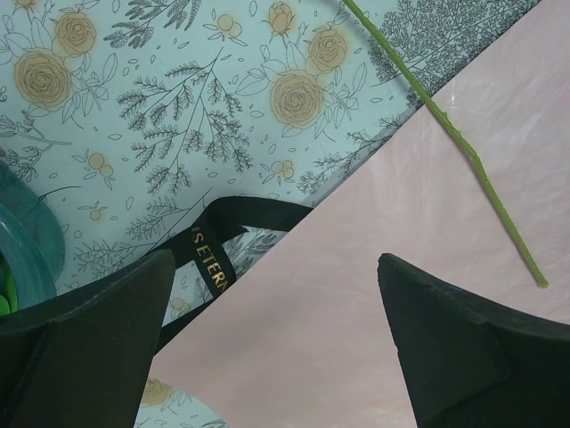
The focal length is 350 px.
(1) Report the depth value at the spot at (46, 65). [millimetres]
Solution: The spot at (46, 65) sits about 244 mm away.
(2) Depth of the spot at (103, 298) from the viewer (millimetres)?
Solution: Its depth is about 91 mm.
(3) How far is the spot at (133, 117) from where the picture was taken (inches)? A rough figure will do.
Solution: 10 in.
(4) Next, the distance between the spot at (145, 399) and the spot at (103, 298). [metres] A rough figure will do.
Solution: Best guess: 0.28 m.
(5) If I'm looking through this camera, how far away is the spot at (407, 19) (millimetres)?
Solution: Estimated at 245 mm.
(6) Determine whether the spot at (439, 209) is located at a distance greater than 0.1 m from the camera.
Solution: yes
